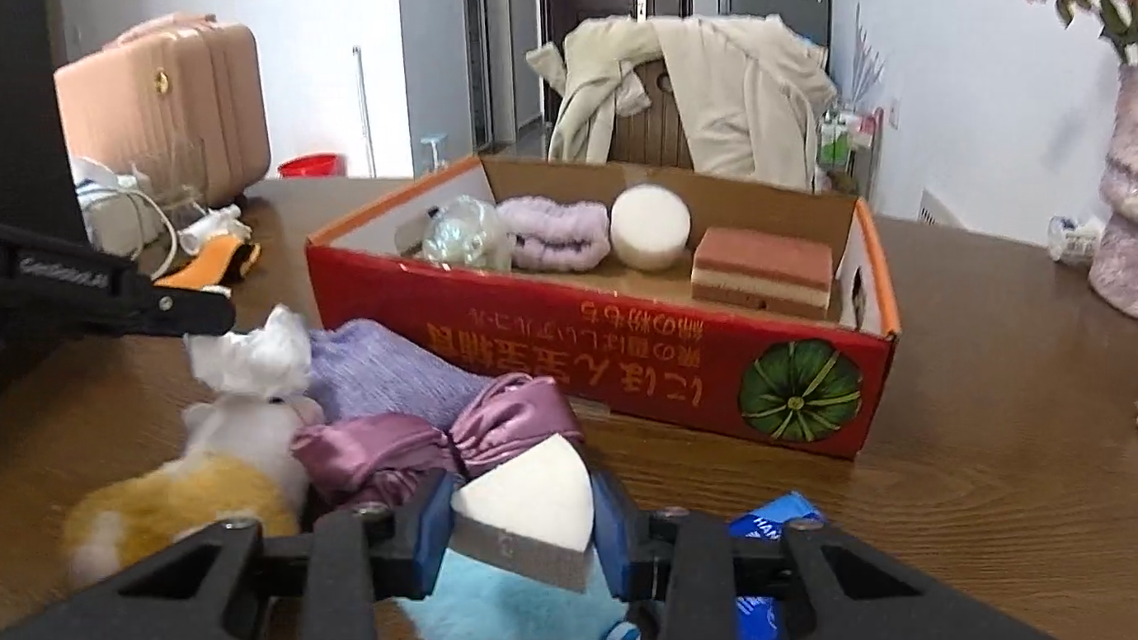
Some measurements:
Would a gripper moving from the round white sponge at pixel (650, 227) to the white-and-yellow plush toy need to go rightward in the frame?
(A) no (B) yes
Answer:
(A)
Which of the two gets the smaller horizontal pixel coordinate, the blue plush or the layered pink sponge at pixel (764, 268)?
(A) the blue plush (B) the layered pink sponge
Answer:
(A)
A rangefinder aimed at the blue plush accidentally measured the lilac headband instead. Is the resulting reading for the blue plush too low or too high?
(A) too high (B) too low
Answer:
(A)
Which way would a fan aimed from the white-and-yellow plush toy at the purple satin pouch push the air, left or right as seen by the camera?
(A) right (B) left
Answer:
(A)
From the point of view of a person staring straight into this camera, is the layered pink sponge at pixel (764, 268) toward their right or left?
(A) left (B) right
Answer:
(A)
